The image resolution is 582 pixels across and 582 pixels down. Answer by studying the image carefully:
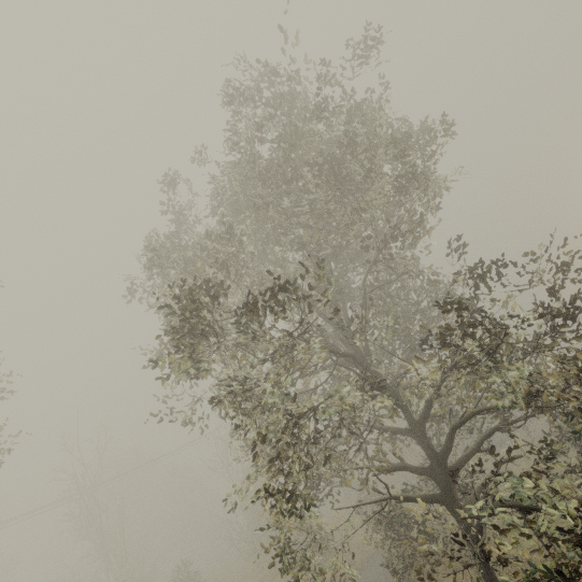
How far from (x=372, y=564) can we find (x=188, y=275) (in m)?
16.6

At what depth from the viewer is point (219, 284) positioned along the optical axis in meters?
7.00

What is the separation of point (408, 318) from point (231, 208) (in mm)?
7411

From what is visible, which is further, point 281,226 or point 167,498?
point 167,498

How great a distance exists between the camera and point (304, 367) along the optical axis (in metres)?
7.79

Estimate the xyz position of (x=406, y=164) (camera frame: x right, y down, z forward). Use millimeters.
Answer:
(2699, -3002, 8301)

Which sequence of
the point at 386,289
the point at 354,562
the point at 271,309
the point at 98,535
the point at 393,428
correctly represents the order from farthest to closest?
the point at 98,535 → the point at 354,562 → the point at 386,289 → the point at 393,428 → the point at 271,309

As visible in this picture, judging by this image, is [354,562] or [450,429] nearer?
[450,429]

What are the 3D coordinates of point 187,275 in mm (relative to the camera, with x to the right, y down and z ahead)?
(-3141, -471, 10313)

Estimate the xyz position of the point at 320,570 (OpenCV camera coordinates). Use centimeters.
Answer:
(54, 525, 640)

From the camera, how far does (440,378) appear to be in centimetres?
812

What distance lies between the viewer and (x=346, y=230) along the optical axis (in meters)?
9.81

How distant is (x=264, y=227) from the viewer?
35.5ft

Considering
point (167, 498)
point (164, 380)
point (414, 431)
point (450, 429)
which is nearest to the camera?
point (164, 380)

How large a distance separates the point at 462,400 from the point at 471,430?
6.34 metres

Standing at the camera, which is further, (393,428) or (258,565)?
(258,565)

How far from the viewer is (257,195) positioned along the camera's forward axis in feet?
34.0

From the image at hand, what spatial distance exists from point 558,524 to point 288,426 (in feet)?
35.7

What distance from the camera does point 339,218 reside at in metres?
9.03

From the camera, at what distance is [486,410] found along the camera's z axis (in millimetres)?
8023

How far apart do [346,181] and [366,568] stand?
58.9 ft
